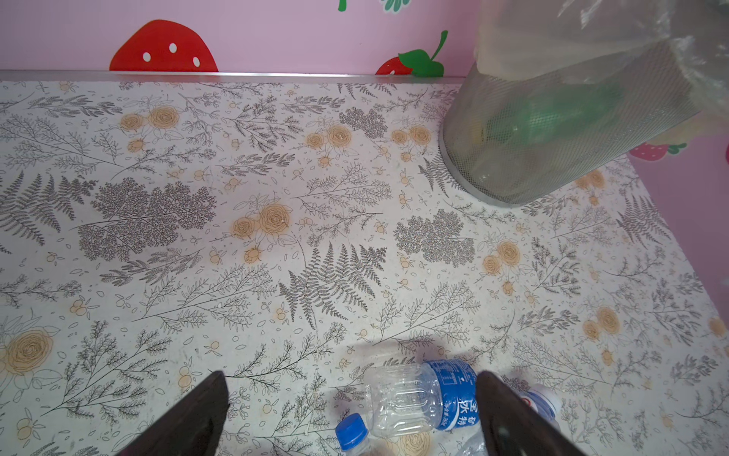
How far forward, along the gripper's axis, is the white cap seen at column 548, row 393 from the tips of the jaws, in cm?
About 12.7 cm
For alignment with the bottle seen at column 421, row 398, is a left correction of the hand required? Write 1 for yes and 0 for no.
0
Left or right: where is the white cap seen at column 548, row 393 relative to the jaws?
Right
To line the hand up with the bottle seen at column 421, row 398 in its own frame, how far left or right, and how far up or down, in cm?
Right: 6.6 cm / down: 16.3 cm
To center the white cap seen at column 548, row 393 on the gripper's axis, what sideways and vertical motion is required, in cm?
Right: 22.6 cm / down: 20.1 cm
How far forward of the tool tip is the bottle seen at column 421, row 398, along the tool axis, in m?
About 0.098 m
